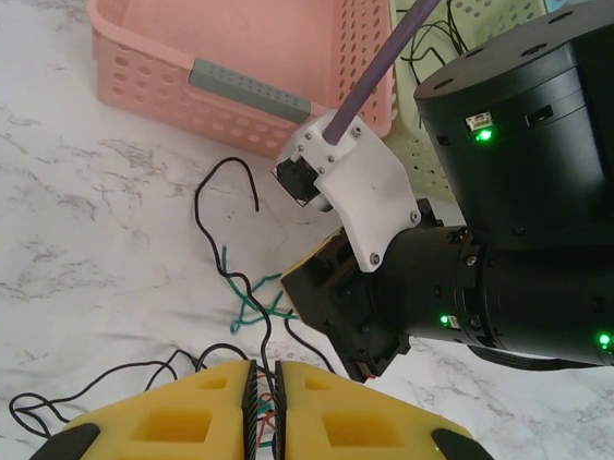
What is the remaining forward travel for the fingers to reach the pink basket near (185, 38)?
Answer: 33.2 centimetres
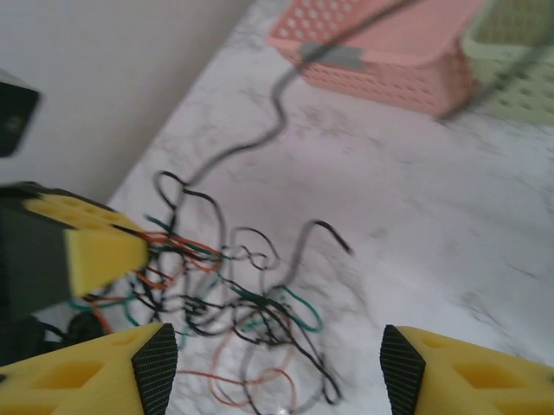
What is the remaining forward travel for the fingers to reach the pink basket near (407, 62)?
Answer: 20.1 centimetres
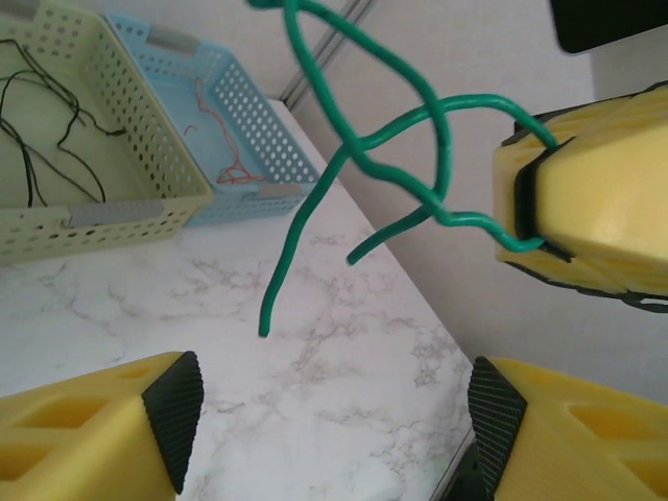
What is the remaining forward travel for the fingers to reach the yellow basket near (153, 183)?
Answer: 37.0 centimetres
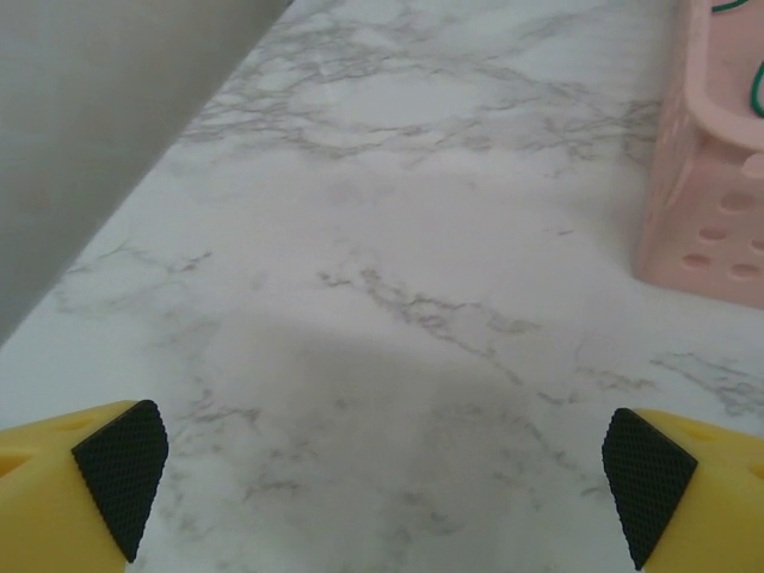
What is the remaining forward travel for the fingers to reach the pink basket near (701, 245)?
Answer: 7.3 centimetres
